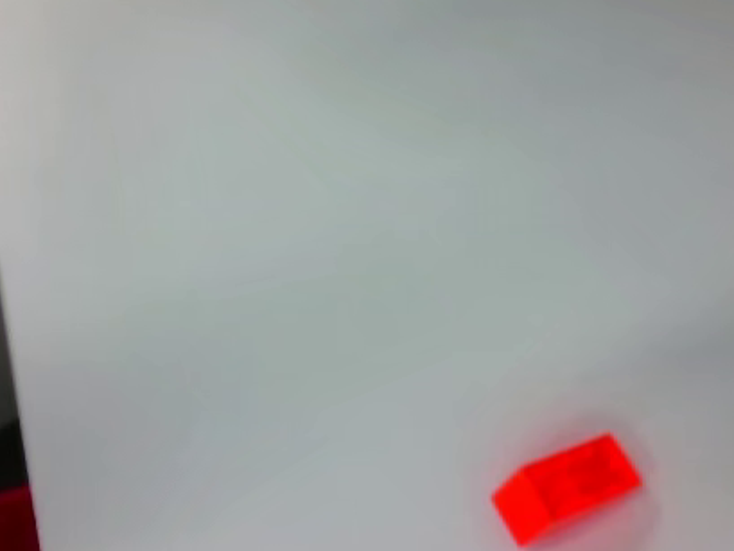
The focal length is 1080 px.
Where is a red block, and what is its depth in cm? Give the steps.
Location: (566, 487)
Opposite edges: (503, 516), (625, 455)
Span in pixels = sqrt((625 - 503)^2 + (516 - 455)^2) = 136 px
Real span ≈ 3.5 cm
Depth = focal length * real span / span in pixels = 1080 * 3.5 / 136 = 27.8 cm
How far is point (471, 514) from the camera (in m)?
0.289
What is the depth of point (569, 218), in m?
0.312
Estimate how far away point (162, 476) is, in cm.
30.9
